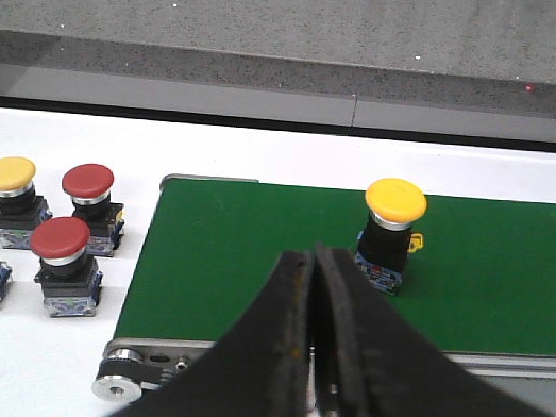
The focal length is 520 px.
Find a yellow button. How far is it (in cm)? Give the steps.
Location: (398, 200)
Edges: (366, 201), (425, 201)
Apparent span = 425 − 366 = 59 px
Actual span ≈ 3.7 cm
Depth = focal length × actual span ÷ apparent span = 520 × 3.7 ÷ 59 = 32.6 cm
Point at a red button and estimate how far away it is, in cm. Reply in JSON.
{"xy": [60, 237], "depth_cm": 35.8}
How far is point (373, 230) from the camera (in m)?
0.337
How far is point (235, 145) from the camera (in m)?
0.589
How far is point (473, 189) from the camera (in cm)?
56.7
